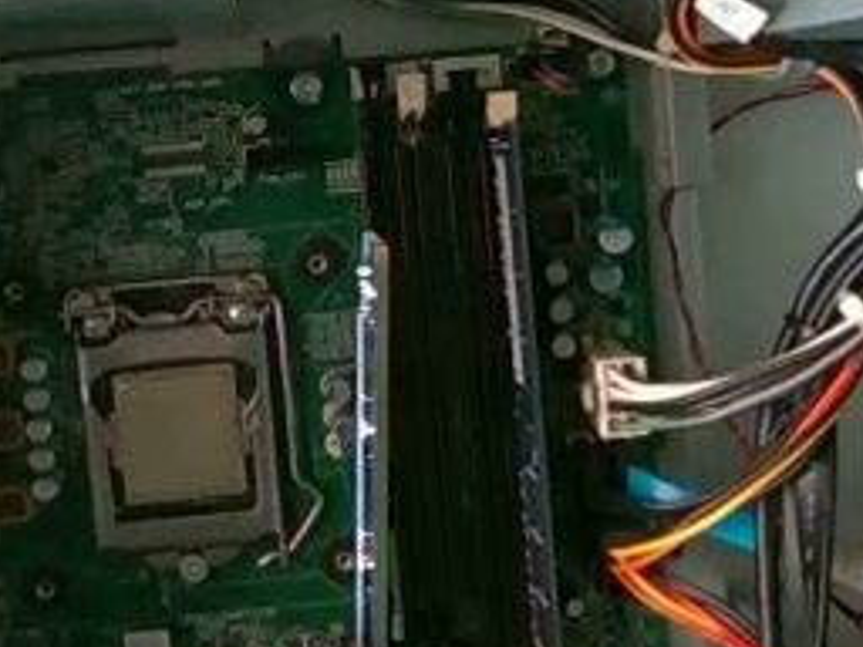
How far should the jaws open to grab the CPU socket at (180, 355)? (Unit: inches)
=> Approximately 1.9 inches.
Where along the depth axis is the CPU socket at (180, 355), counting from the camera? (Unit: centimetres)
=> Approximately 32.7 centimetres.
